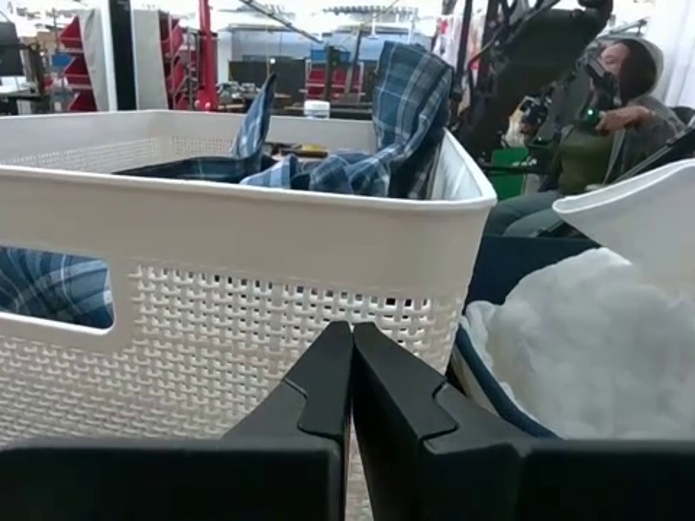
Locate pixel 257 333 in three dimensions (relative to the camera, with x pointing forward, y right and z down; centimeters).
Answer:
(14.5, -2.9, 2.3)

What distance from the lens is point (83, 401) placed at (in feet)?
0.540

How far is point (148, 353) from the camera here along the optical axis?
0.502 ft

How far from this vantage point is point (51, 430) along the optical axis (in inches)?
6.69

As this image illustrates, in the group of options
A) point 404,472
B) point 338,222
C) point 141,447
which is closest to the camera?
point 141,447

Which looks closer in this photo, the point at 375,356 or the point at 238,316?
the point at 375,356

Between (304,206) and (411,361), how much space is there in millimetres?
60

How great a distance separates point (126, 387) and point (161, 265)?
53mm

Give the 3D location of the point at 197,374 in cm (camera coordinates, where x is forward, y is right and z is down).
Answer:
(15.4, -5.1, 3.8)

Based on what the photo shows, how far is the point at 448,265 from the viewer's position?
0.134 metres

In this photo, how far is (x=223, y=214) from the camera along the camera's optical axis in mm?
131

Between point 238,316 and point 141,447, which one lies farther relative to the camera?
point 238,316

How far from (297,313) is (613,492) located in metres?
0.110

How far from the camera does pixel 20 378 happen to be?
165 mm

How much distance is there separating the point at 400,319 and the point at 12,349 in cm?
13.9

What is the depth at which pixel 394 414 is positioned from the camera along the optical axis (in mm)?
70

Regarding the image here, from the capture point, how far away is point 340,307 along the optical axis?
140 mm
